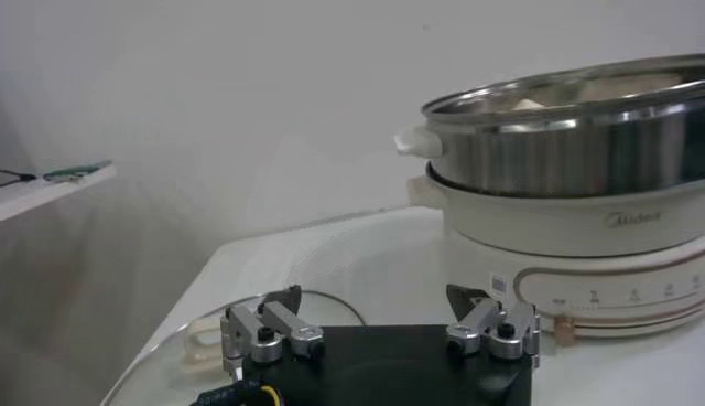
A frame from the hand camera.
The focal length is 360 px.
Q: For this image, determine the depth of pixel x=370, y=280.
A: 51.9 centimetres.
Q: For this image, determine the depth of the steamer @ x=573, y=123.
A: 26.3 centimetres.
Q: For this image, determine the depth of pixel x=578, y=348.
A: 33.5 centimetres.
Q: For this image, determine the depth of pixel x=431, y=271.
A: 51.0 centimetres.
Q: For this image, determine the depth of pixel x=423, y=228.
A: 64.0 centimetres.
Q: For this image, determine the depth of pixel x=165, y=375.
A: 40.6 centimetres.
